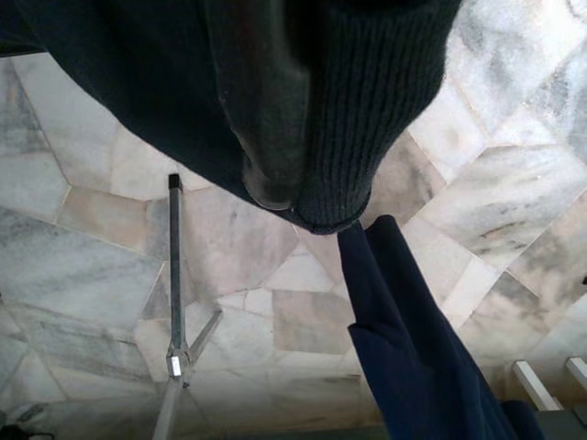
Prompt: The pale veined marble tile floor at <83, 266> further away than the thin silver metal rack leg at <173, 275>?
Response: yep

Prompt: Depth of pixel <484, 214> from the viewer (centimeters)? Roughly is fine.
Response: 89 centimeters

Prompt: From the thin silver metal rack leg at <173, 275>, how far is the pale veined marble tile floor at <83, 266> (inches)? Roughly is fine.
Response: 13 inches

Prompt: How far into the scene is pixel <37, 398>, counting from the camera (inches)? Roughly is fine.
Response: 44 inches

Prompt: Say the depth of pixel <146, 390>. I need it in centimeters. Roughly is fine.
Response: 115 centimeters

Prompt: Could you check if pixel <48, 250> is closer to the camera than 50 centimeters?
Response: nope

